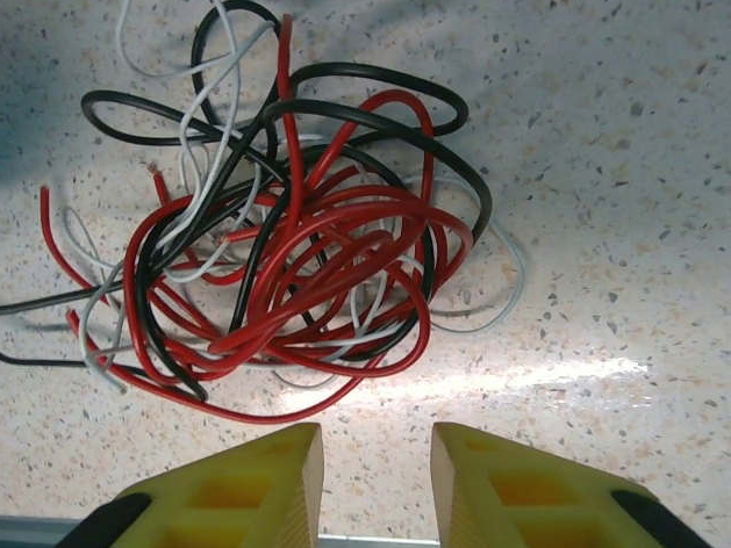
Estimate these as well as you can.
From the viewpoint of this photo, the spot at [170, 276] is 0.180 m away.
The spot at [556, 254] and the spot at [474, 211] are 0.030 m apart.
From the lens, the spot at [471, 193] is about 0.151 m away.
The spot at [556, 254] has a depth from the camera of 0.148 m.
The range from the camera to the spot at [394, 319] is 0.162 m.
